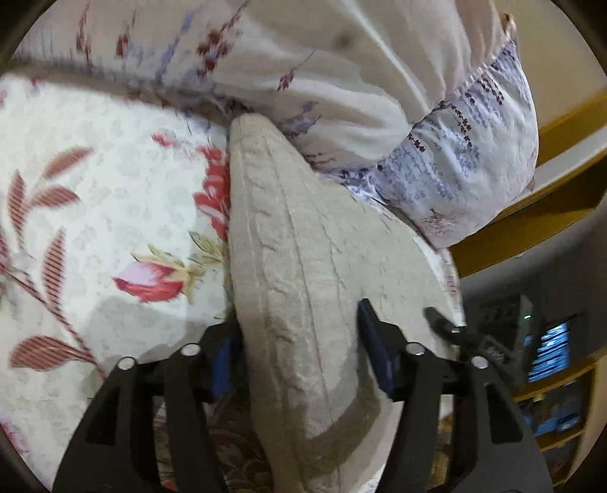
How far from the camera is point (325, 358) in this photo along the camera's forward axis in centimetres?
8.7

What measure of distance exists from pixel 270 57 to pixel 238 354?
173 mm

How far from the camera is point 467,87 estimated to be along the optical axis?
204 millimetres

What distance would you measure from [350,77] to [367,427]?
22.7cm

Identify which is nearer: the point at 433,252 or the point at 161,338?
the point at 161,338

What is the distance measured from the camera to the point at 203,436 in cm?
4.1

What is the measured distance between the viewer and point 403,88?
16.6 centimetres

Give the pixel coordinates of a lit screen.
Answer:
(550,353)

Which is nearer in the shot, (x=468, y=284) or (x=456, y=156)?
(x=456, y=156)

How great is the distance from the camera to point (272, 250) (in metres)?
0.103

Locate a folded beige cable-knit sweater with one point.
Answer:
[299, 243]

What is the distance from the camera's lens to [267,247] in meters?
0.104

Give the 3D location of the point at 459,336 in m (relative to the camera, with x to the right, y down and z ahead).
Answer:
(0.159, 0.090, 0.184)

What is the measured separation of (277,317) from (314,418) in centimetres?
4.5

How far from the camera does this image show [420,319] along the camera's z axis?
0.629 ft

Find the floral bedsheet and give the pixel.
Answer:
[94, 197]

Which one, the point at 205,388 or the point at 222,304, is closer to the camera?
the point at 205,388

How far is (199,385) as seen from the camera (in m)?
0.064

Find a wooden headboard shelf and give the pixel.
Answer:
(531,212)

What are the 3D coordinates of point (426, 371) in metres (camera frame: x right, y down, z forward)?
(0.042, 0.042, 0.062)

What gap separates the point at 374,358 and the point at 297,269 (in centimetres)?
5.2
